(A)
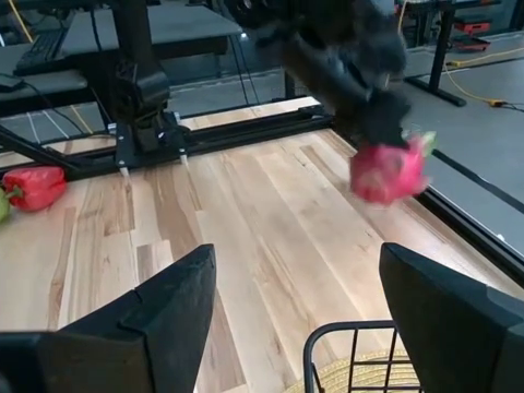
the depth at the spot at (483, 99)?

I'd say 294.2 centimetres.

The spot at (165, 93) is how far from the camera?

It's roughly 60.9 centimetres from the lens.

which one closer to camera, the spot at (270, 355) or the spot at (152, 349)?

The spot at (152, 349), it seems.

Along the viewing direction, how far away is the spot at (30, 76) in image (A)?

93.8 centimetres.

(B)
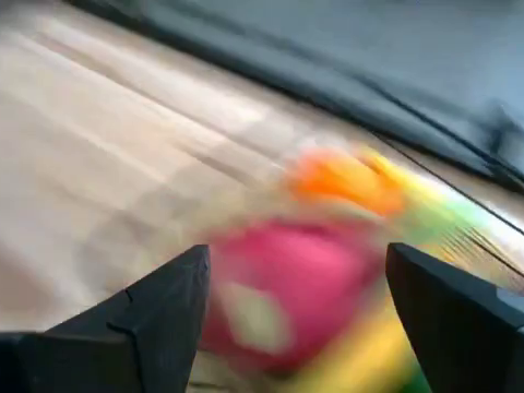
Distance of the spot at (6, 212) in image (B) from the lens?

That's 33.4 centimetres.

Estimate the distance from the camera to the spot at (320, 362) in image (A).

33.3 centimetres, roughly.

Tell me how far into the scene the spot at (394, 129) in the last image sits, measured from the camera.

Maybe 39.5 centimetres.

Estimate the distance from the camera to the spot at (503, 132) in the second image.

Depth: 39.1 centimetres.

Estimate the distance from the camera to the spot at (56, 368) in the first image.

Its depth is about 3.8 centimetres.

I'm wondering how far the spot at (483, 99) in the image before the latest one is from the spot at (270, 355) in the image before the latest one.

Close to 334.8 centimetres.

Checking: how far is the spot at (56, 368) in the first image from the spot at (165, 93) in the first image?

I'd say 62.0 centimetres.

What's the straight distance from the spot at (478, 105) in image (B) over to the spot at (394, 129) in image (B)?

Around 11.5 centimetres, point to point.

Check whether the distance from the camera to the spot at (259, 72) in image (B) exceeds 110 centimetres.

No

